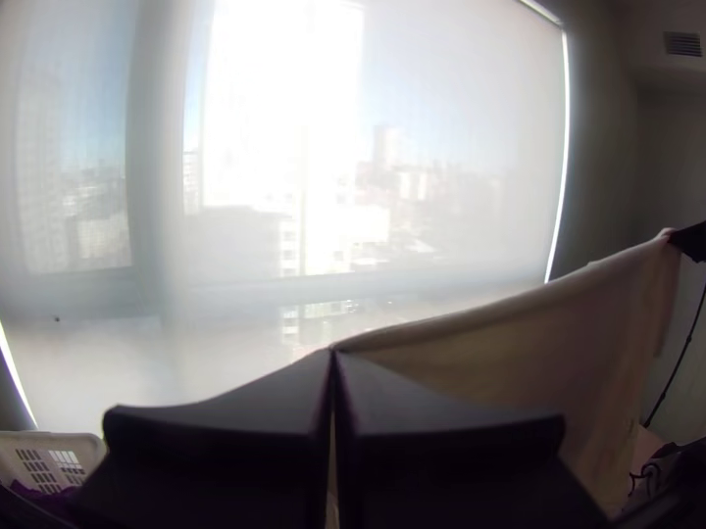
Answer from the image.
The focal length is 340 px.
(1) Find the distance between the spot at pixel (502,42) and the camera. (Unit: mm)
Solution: 810 millimetres.
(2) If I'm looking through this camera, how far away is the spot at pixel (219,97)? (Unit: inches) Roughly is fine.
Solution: 25 inches.
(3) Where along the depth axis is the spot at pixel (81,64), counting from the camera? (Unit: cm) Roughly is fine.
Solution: 47 centimetres.
